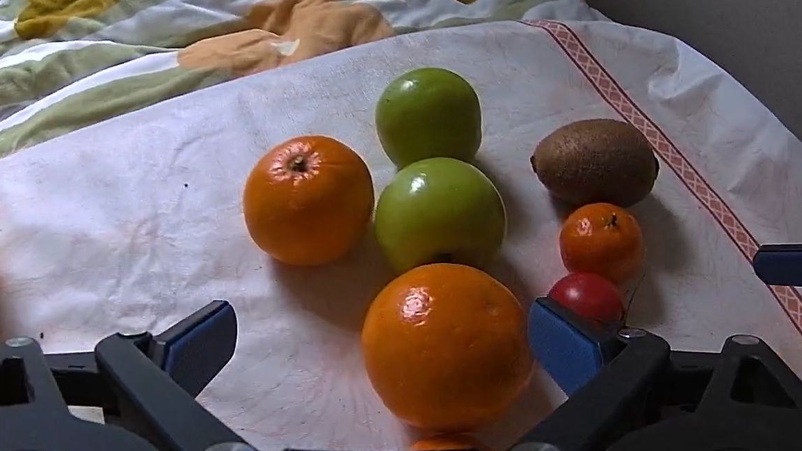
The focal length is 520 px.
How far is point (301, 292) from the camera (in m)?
0.225
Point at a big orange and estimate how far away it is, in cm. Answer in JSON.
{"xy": [307, 194], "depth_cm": 21.0}
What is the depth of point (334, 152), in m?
0.225
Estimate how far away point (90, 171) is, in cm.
27.6
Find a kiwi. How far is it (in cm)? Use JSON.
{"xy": [601, 160], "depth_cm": 23.0}
